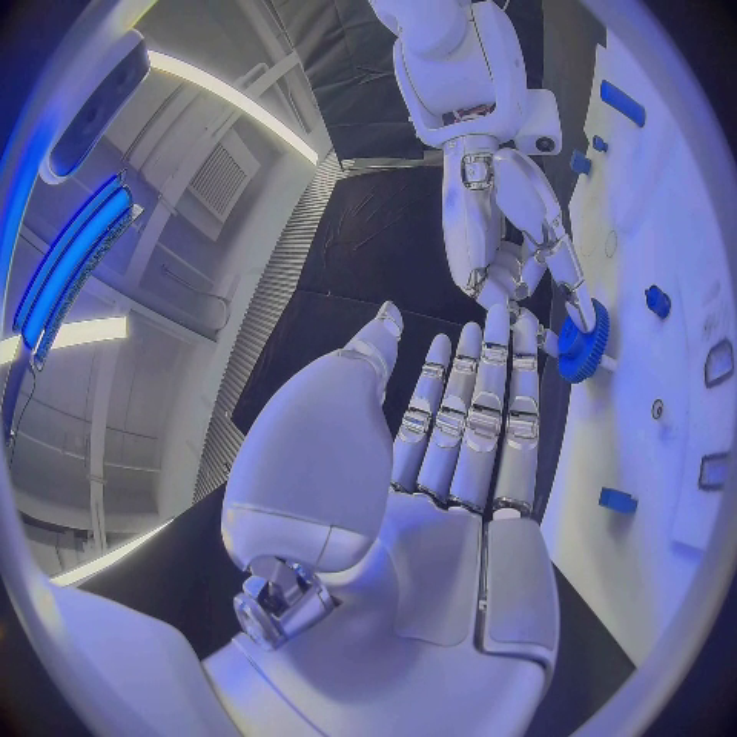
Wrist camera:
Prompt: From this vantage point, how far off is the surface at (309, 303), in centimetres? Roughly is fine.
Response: 104cm

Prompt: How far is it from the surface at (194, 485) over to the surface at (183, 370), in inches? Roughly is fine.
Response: 29in

